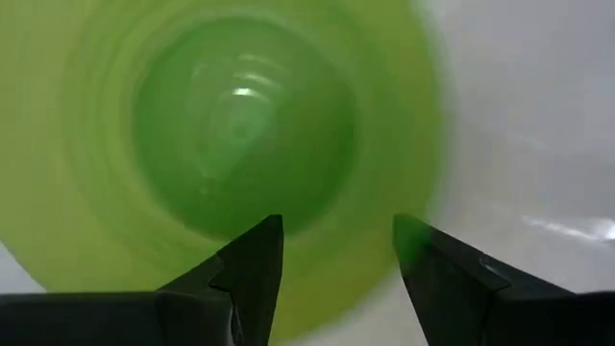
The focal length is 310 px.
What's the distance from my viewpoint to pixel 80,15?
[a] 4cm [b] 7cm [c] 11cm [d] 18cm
c

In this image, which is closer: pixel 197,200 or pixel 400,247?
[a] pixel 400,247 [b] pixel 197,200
a

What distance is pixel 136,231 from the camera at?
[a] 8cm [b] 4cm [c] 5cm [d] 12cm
d

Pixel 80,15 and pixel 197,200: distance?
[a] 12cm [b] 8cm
b

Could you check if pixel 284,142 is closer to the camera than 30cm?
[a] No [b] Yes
b

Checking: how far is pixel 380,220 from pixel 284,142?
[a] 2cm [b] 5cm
b

